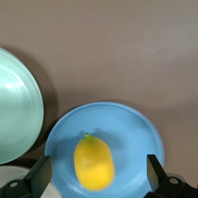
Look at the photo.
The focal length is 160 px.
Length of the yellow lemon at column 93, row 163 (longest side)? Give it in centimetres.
8.6
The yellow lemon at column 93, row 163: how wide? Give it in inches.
2.3
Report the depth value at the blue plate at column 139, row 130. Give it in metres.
0.284
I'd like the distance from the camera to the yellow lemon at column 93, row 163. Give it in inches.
9.3
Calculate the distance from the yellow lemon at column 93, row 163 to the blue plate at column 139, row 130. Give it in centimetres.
9.7
